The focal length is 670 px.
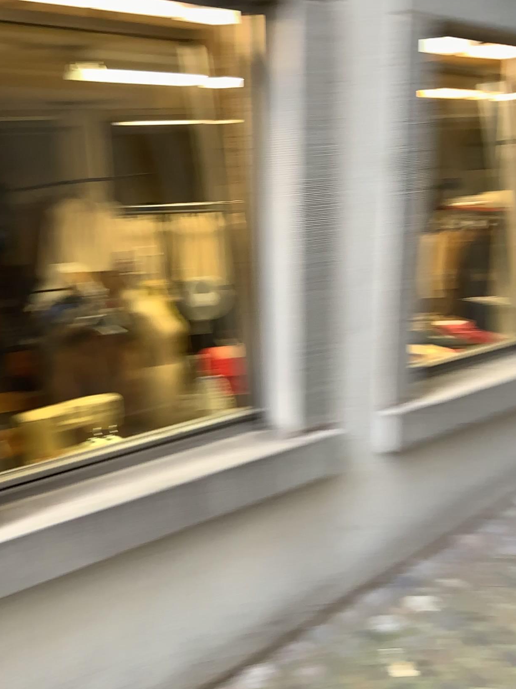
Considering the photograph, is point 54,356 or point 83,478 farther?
point 54,356

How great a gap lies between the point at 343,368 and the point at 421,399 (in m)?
0.43

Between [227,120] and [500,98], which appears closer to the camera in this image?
[227,120]

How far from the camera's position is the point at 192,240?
203cm

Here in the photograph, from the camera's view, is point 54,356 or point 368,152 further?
point 54,356

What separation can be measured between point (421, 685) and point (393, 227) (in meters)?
1.36

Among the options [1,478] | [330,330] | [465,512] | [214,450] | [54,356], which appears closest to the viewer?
[1,478]

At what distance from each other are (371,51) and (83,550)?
1.57 m

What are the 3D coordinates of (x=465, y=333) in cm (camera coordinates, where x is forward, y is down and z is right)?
(286, -4, 88)

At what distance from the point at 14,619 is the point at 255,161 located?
1269 millimetres

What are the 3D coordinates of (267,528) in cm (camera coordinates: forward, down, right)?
(202, 56, 3)

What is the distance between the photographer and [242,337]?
6.19ft

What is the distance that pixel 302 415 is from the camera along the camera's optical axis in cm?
205

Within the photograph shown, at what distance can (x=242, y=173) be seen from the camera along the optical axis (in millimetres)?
1773

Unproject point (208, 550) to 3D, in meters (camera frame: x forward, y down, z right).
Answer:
(1.89, 0.58, -0.14)

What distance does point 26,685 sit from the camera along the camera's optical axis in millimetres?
1574

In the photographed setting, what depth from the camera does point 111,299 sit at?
3.98 m

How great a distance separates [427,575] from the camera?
7.51 ft

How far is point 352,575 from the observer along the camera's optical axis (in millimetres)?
2303

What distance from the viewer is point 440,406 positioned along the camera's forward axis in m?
2.46

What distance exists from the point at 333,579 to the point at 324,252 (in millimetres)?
1097

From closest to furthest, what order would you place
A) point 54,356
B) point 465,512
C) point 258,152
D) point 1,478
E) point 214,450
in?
point 1,478
point 258,152
point 214,450
point 465,512
point 54,356

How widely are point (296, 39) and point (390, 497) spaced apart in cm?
154
